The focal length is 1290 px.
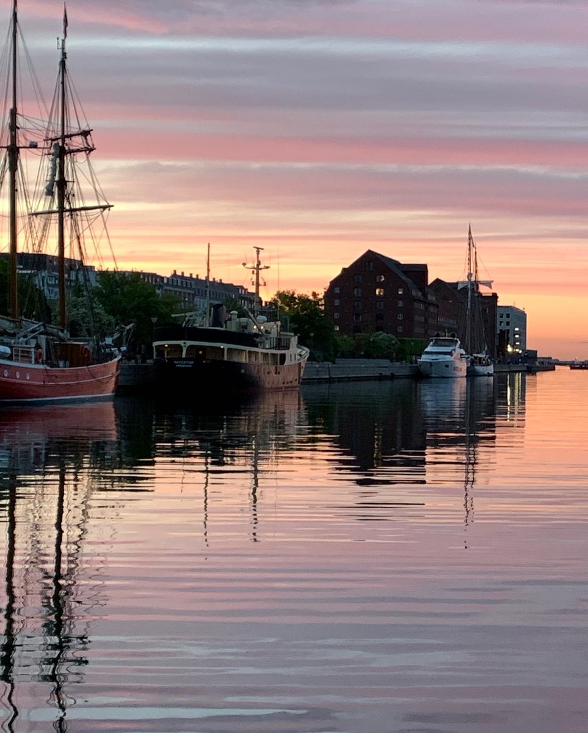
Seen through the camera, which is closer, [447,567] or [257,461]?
[447,567]

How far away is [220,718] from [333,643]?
7.83 ft

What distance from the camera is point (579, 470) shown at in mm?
30188

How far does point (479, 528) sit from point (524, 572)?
4.02 m

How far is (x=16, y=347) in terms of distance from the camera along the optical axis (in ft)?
216

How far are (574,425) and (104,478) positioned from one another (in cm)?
3202

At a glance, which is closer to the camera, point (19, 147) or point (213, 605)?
point (213, 605)

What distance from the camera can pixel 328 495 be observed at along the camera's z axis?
77.3ft

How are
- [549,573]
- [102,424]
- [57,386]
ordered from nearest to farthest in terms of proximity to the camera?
[549,573] → [102,424] → [57,386]

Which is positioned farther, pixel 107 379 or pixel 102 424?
pixel 107 379

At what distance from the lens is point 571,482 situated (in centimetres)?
2700

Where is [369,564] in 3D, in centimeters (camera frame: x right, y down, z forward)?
(89, 235, 1541)

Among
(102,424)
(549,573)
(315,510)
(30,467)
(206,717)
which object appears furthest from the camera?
(102,424)

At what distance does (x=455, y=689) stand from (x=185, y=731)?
7.19ft

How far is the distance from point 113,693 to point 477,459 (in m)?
24.7

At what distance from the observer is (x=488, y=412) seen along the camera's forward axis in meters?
68.3

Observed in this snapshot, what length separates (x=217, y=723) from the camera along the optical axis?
866cm

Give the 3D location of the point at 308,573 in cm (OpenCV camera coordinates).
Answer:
(17, 234, 1465)

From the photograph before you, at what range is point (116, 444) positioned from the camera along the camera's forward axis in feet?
125

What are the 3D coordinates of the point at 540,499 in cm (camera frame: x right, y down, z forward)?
(444, 240, 2336)

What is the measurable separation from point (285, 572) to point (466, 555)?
273cm

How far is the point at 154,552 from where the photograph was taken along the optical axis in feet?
52.6

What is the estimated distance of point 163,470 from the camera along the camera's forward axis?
2900 cm
